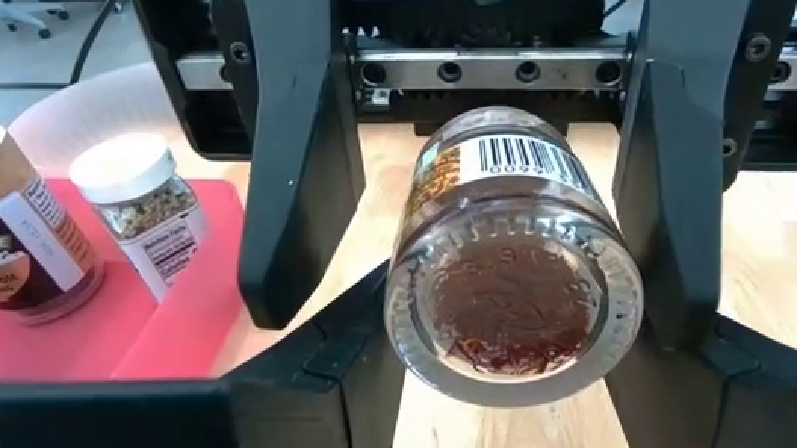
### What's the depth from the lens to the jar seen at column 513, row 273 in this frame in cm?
6.8 centimeters

